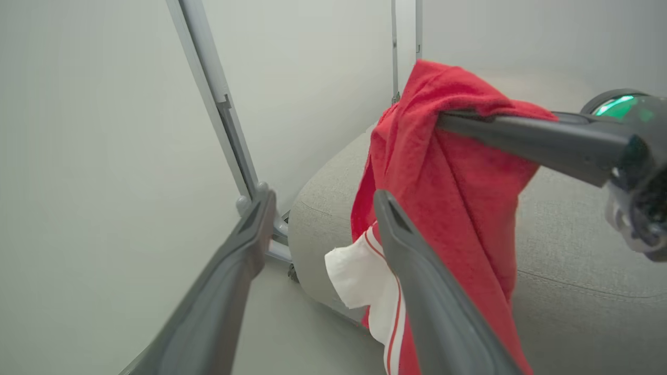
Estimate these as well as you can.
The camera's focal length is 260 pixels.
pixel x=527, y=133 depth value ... 11.7 cm
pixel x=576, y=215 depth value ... 30.6 cm
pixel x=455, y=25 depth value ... 114.6 cm
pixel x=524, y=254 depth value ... 29.3 cm
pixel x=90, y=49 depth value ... 39.2 cm
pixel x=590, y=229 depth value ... 29.0 cm
